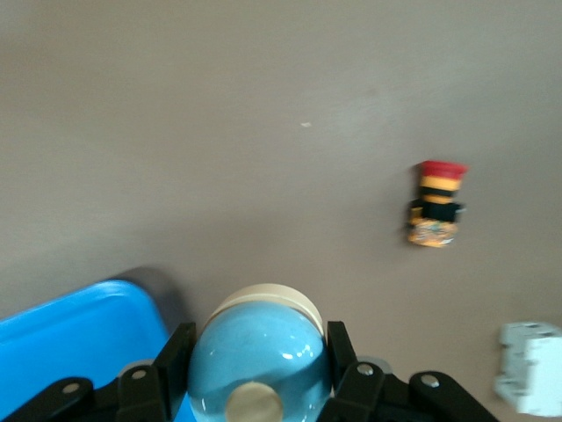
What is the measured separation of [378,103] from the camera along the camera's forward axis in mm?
321

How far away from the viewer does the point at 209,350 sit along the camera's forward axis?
0.130 m

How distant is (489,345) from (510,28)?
1.024 feet

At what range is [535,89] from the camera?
325 mm

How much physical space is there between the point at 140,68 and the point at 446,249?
0.340 m

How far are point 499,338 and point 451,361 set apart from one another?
5.4cm

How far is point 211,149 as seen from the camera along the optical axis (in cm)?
32.0

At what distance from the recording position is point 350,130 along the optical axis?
1.059 feet

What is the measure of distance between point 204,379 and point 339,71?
11.21 inches

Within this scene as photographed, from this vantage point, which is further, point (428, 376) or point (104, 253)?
point (104, 253)

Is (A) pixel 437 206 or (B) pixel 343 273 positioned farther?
(B) pixel 343 273

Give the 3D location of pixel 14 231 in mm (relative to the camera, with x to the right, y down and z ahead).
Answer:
(-255, 18, 320)

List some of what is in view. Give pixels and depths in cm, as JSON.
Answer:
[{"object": "blue dome bell", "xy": [255, 352], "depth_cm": 12.5}]

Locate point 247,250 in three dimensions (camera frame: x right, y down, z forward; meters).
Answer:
(-0.035, 0.036, 0.330)

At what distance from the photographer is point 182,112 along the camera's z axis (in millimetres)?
316

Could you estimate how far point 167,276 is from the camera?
329 millimetres

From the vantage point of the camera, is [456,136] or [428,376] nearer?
[428,376]

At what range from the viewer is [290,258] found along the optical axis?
33.2cm
